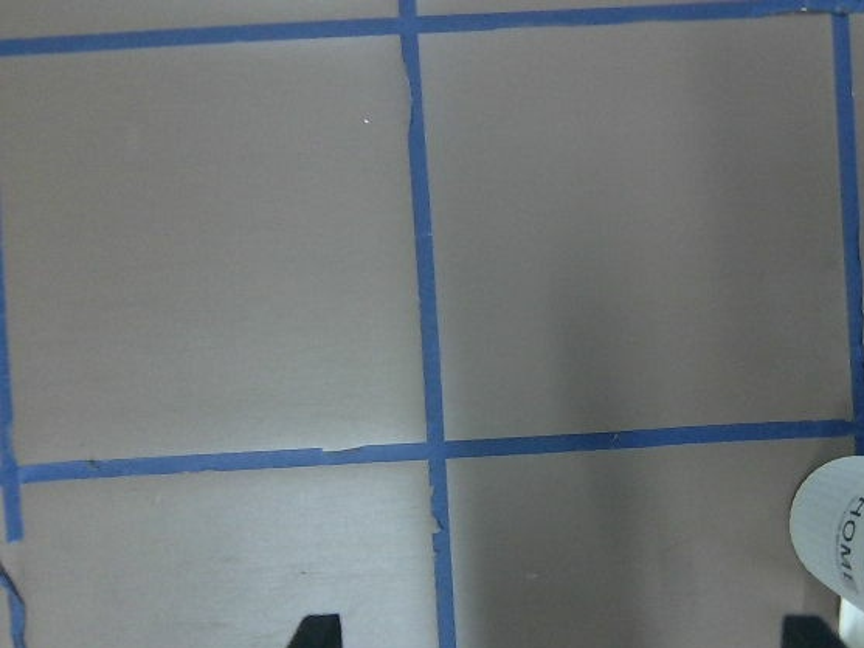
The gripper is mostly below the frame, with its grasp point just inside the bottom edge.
How far forward until the jaws are level with the white cylindrical cup at column 853, row 535 in cm? Round it.
=> Moving straight along its axis, the tool tip reaches the level of the white cylindrical cup at column 853, row 535 after 17 cm.
left or right of the gripper, the white cylindrical cup at column 853, row 535?
=> From the hand's current position, the white cylindrical cup at column 853, row 535 is to the right.
